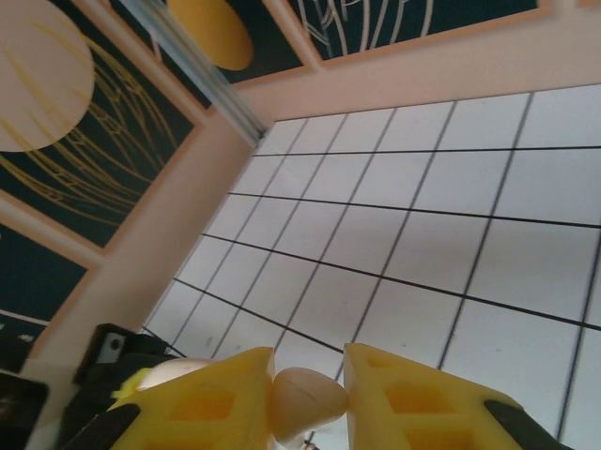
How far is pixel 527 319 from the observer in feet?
1.112

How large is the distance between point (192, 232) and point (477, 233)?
1.797ft

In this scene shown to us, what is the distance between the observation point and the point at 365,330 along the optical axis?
0.423 m

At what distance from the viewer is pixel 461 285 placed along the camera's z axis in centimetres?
39.1

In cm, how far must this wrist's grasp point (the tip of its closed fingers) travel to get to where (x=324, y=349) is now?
36.3

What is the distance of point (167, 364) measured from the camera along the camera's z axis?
0.155 meters

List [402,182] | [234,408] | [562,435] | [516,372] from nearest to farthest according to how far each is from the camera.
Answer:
1. [234,408]
2. [562,435]
3. [516,372]
4. [402,182]

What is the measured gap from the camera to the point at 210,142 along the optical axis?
0.809 metres

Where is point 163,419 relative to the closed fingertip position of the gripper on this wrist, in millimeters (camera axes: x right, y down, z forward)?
(-24, -3, -33)

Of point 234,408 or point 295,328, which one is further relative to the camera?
point 295,328

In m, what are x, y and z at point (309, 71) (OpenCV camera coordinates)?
(0.016, -0.275, 0.645)

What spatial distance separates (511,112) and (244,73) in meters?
0.486

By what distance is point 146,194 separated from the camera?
72.3 centimetres

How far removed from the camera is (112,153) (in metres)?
0.671

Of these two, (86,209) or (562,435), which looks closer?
(562,435)

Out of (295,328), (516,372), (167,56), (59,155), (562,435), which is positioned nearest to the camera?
(562,435)

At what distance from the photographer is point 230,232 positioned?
681 millimetres

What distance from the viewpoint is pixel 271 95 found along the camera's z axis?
753mm

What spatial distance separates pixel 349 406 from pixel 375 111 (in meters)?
0.624

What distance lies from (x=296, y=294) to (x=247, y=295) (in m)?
0.092

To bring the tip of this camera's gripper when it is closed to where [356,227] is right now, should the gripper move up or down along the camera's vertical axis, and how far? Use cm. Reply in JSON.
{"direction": "up", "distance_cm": 3.7}

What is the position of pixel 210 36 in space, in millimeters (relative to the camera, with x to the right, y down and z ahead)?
(-166, -359, 684)

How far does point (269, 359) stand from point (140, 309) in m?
0.727

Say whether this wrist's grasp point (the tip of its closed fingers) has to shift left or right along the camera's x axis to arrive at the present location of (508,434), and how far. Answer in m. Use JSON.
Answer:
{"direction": "right", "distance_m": 0.028}

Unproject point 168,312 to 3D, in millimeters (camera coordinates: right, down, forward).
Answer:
(-231, 147, 648)

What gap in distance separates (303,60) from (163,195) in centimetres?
37.5

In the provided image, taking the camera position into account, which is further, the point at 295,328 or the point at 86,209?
the point at 86,209
